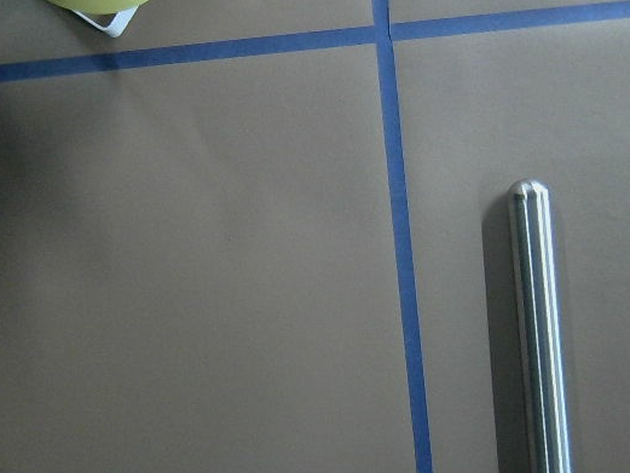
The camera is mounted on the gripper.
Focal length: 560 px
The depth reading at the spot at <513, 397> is 334 mm.
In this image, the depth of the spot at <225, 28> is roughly 329 mm.
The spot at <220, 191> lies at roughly 333 mm from the camera.
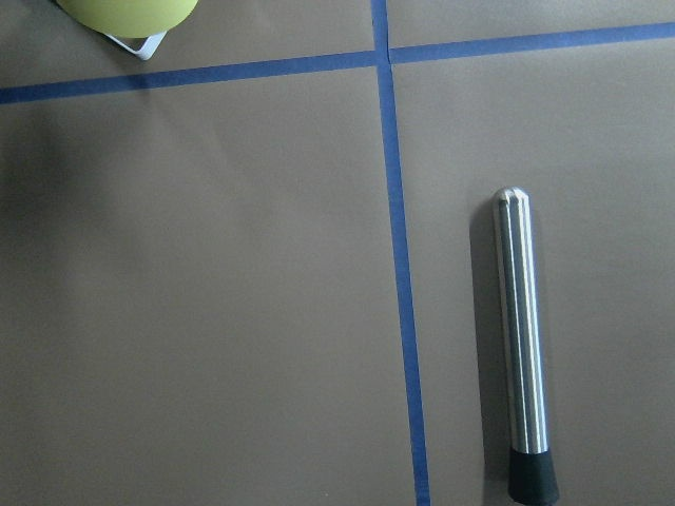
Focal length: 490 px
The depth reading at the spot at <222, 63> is 318 mm.
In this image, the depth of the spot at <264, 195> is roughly 326 mm.
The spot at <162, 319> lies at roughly 331 mm from the camera.
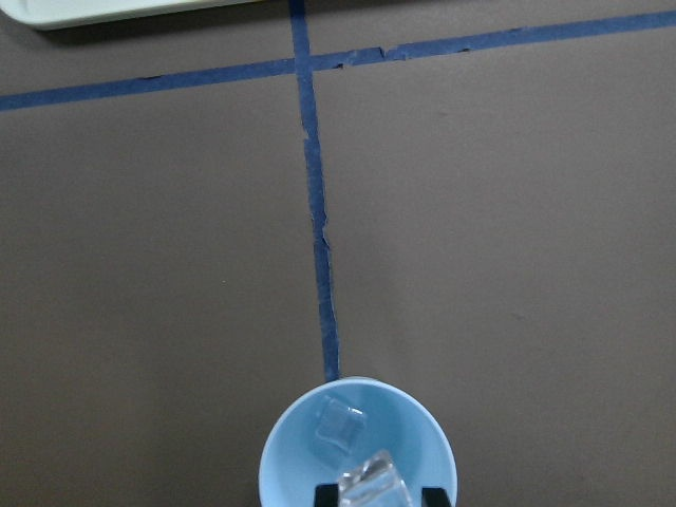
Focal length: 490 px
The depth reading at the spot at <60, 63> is 305 mm.
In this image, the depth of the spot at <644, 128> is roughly 282 mm.
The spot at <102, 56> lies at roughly 304 mm from the camera.
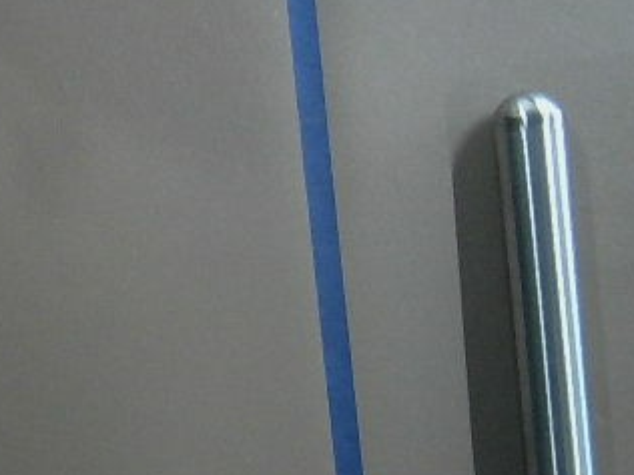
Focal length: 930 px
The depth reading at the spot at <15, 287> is 323 mm.
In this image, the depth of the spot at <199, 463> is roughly 337 mm.
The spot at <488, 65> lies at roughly 335 mm from the camera.
